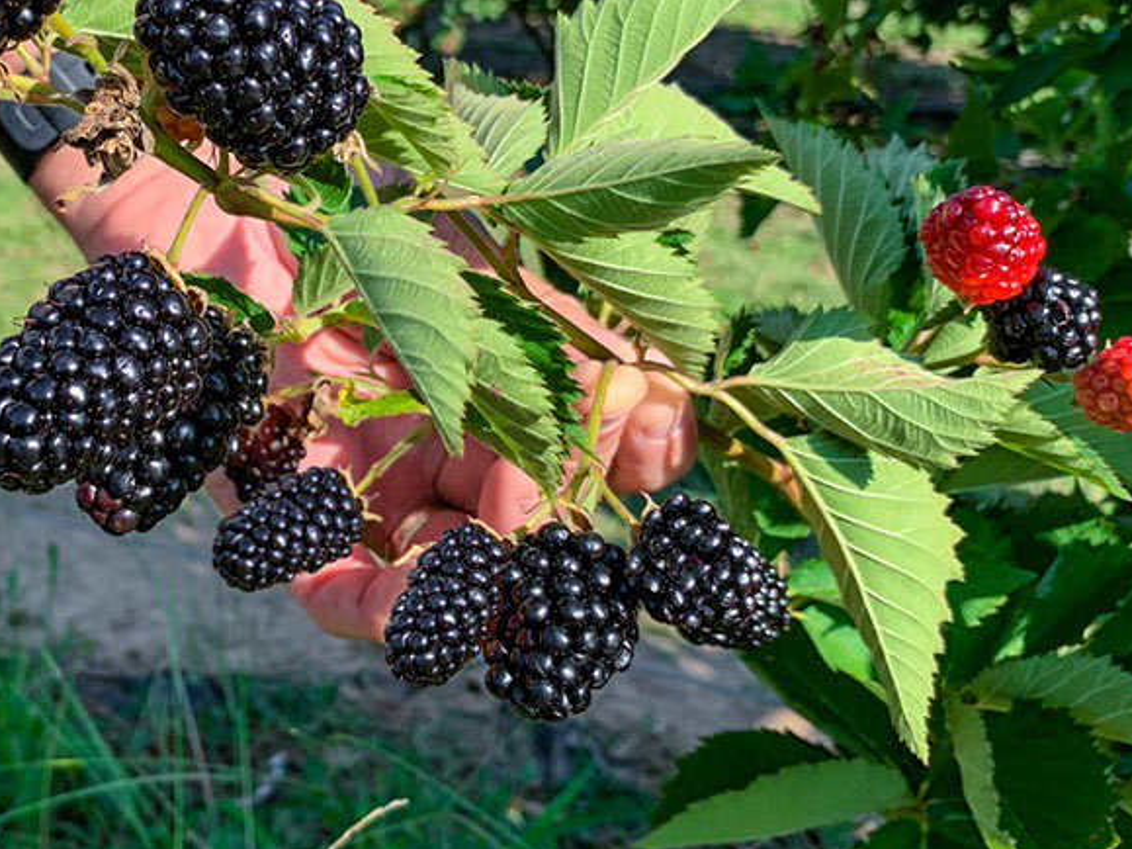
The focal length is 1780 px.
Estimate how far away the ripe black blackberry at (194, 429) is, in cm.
26.4
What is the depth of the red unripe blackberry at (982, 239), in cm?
28.4
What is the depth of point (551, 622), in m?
0.275
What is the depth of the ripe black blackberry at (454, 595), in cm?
29.2
